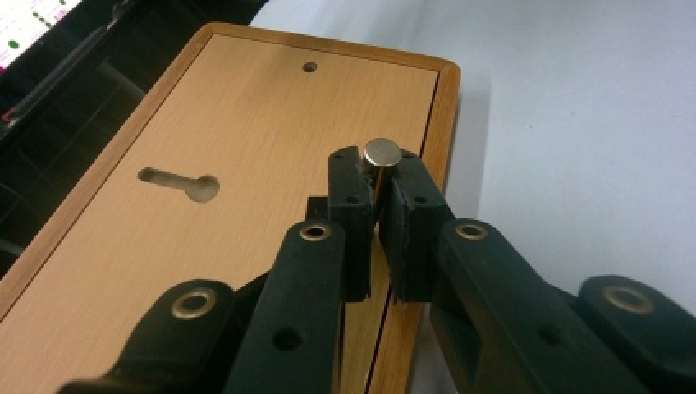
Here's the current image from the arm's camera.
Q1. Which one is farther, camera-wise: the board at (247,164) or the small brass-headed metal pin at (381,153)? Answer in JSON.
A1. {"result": "board"}

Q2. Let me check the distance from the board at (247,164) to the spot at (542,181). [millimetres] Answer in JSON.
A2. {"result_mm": 103}

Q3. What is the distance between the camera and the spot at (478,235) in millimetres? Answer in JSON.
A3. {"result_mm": 72}

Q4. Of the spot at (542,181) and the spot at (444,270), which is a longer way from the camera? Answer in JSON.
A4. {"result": "spot at (542,181)"}

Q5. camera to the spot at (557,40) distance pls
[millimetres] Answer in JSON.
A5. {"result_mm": 153}

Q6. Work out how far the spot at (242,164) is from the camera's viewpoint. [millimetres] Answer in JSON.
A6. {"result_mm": 126}

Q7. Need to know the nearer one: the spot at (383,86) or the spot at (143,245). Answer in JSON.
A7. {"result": "spot at (143,245)"}

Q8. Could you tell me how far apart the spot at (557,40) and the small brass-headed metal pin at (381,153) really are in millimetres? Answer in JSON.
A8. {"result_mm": 115}

